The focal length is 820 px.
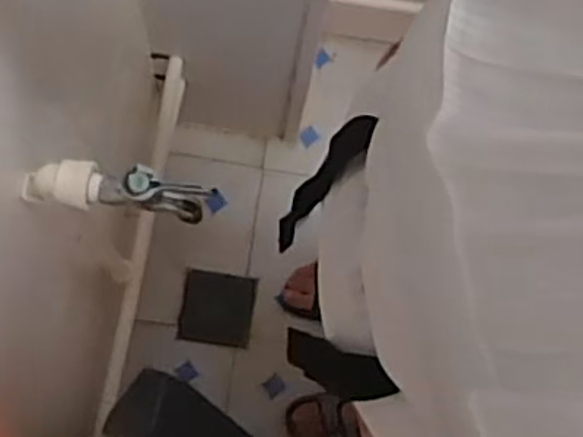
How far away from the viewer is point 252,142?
1.499 metres

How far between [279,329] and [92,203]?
0.819m

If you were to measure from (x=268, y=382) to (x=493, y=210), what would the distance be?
3.878ft

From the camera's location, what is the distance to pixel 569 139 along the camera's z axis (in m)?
0.251

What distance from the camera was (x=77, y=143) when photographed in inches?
50.16

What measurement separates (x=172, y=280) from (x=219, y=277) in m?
0.082

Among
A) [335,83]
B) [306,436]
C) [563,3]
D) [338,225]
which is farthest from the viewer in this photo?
[335,83]

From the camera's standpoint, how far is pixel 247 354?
142.9cm

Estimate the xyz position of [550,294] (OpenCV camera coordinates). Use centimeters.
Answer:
(7.9, 2.3, 25.5)

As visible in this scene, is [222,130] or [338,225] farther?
[222,130]

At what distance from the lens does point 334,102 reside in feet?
5.129

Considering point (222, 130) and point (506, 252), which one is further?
point (222, 130)

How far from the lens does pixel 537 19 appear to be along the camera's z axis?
0.256 meters

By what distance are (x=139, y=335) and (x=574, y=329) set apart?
121.2 centimetres

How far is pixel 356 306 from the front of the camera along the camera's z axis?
50.3 cm

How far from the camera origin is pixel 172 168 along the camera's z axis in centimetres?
145.4

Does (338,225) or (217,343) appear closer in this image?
(338,225)

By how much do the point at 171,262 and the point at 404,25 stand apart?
1.972ft

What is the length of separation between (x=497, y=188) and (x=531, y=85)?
34 mm

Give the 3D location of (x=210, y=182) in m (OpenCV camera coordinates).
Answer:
(-0.146, -0.064, 1.481)

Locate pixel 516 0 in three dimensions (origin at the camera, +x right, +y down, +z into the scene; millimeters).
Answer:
(71, -68, 261)

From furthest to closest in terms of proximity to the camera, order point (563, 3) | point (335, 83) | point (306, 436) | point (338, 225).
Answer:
point (335, 83) → point (306, 436) → point (338, 225) → point (563, 3)

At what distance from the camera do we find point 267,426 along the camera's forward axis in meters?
1.379
